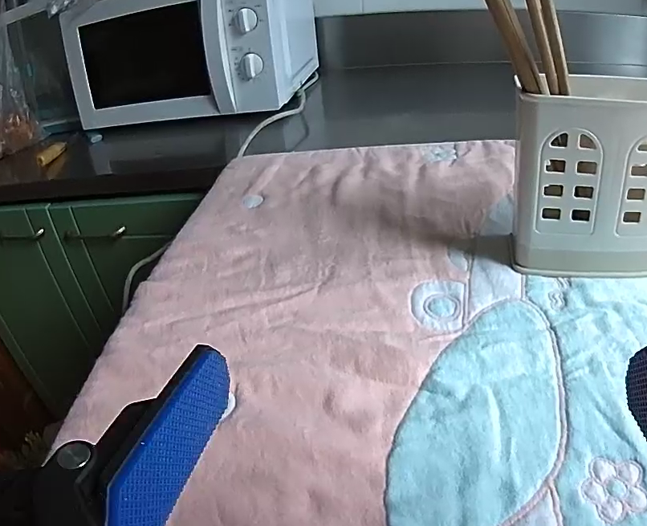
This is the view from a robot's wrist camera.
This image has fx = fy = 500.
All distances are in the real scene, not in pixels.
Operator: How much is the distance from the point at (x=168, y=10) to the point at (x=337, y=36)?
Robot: 43.1 cm.
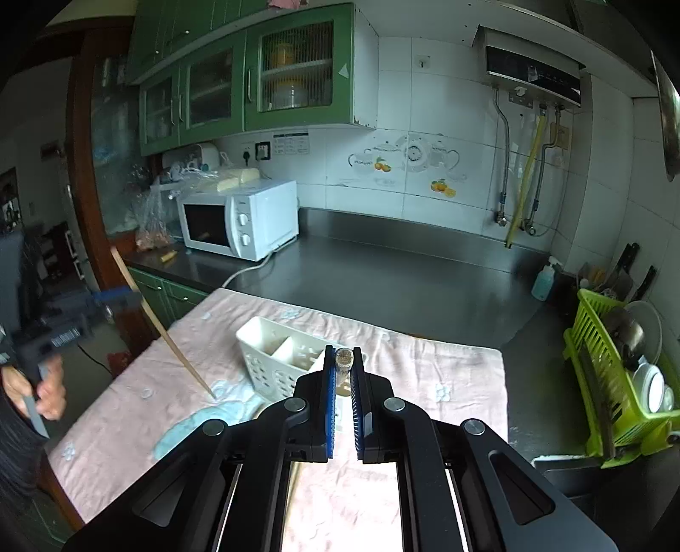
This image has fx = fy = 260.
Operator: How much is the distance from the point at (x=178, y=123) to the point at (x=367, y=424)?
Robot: 118.1 cm.
